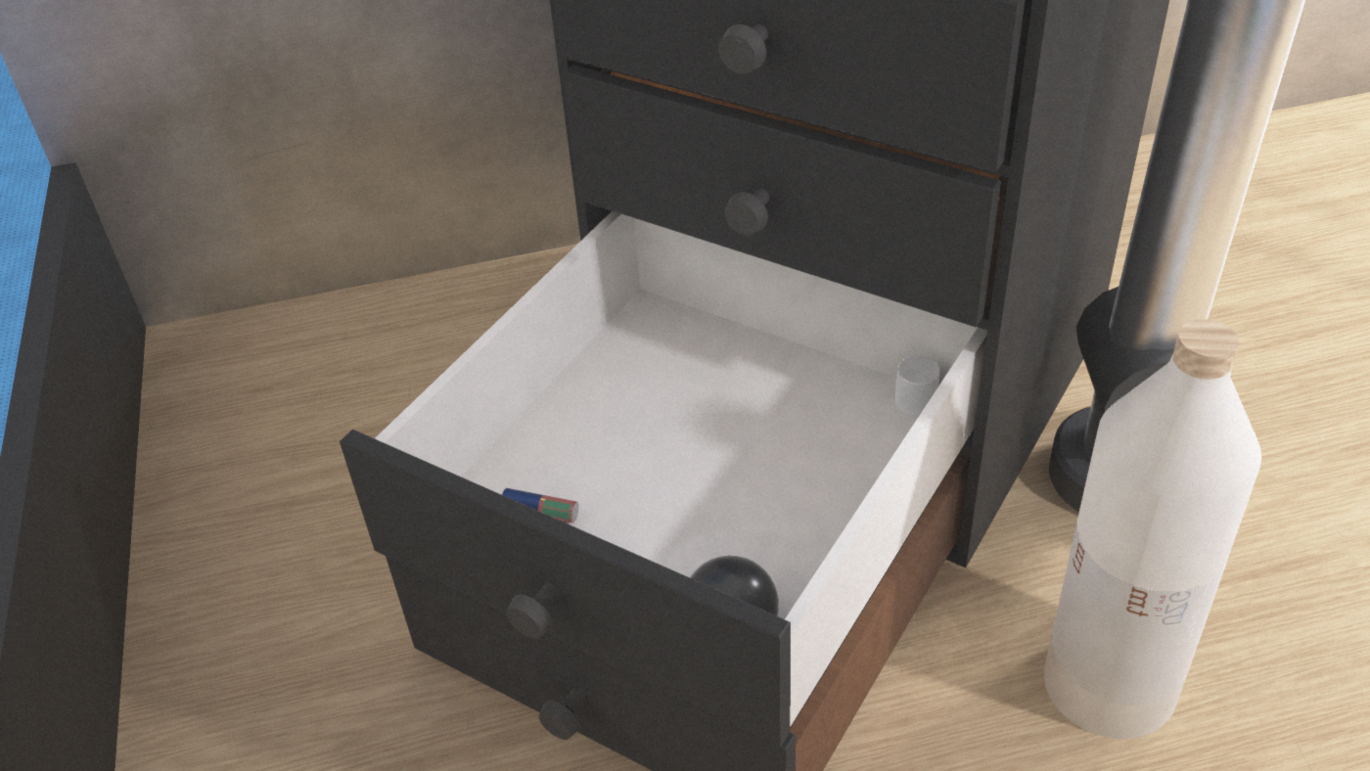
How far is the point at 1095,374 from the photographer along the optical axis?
3.129ft

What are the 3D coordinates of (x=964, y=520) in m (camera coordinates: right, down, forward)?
(0.200, 0.096, 0.958)

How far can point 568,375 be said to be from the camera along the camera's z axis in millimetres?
981

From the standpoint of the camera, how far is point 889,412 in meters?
0.936

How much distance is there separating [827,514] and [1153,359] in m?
0.250

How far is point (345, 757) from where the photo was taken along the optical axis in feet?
2.951

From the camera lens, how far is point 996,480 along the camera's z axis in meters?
0.984

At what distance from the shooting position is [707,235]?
90.0 centimetres

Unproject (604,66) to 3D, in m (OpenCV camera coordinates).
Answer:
(-0.051, -0.204, 0.855)

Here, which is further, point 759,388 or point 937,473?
point 759,388

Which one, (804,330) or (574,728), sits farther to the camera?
(804,330)

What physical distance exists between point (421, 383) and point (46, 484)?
1.149 feet

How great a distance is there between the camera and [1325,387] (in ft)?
3.638

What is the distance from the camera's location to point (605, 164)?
2.986ft

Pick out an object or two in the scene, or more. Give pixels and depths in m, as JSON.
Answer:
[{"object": "battery", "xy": [546, 504], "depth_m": 0.871}, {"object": "bottle", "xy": [1153, 539], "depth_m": 0.749}]

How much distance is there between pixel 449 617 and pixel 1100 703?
1.401 feet

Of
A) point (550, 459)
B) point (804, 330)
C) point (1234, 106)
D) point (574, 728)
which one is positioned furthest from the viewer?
point (804, 330)

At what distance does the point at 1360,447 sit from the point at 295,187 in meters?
0.917
